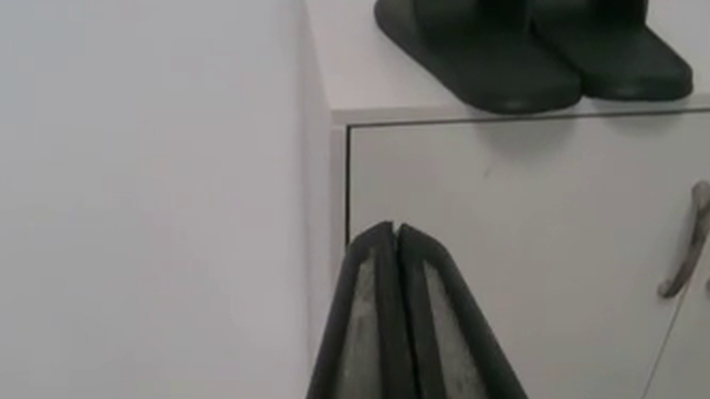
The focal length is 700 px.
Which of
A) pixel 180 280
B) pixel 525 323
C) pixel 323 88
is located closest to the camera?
pixel 323 88

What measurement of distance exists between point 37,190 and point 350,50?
0.427m

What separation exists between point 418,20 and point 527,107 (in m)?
0.097

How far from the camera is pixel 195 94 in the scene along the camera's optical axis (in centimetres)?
69.0

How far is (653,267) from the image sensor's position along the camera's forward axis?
1.618 ft

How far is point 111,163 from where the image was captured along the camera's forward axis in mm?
711

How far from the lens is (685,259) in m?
0.481

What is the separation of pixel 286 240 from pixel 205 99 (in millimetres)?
183

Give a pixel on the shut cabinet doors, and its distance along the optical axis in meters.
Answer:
[514, 250], 0.460 meters

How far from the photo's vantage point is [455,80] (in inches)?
15.37

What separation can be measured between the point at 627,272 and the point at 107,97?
1.623ft

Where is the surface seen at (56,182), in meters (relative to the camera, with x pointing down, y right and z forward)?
(-0.017, -0.308, 0.710)

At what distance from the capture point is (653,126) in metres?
0.428

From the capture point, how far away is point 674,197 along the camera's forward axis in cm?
46.0

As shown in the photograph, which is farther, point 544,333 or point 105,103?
point 105,103

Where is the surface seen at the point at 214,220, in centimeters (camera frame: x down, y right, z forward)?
(2.4, -15.6, 75.8)

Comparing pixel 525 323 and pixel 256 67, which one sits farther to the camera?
pixel 256 67

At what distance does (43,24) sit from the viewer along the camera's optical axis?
0.639m
